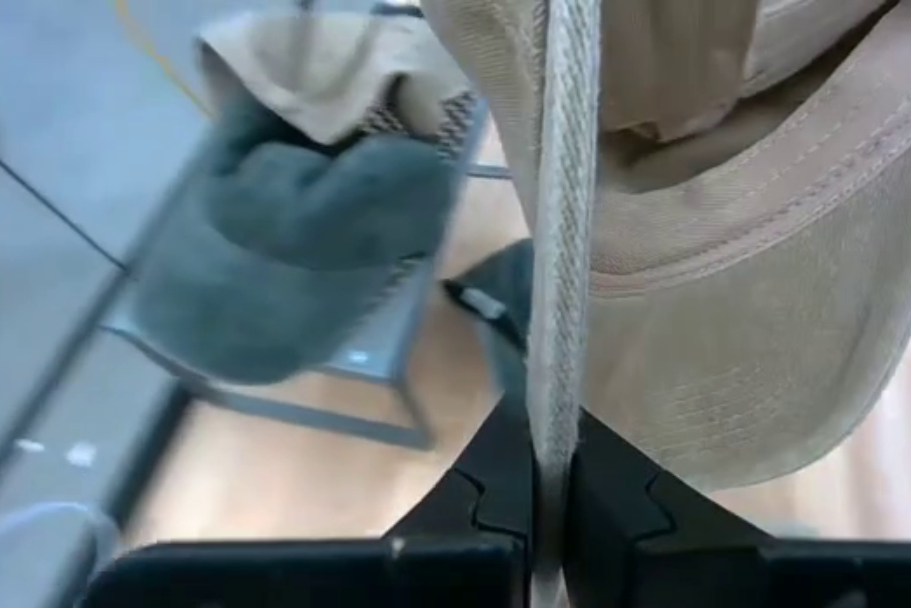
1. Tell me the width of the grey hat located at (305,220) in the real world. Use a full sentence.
Edge to edge, the grey hat located at (305,220) spans 15.4 cm.
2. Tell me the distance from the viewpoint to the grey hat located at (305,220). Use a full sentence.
The grey hat located at (305,220) lies at roughly 32.9 cm from the camera.
